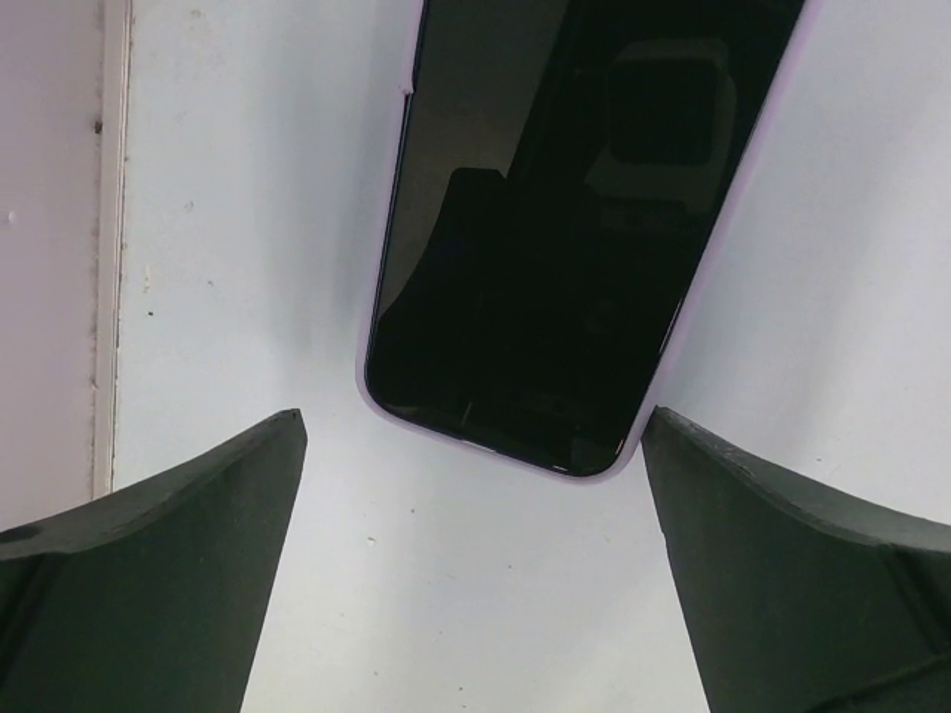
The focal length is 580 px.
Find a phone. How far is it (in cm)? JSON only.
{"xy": [580, 129], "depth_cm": 11.7}
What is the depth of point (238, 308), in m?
0.165
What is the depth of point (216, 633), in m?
0.103
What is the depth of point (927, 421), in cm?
13.4
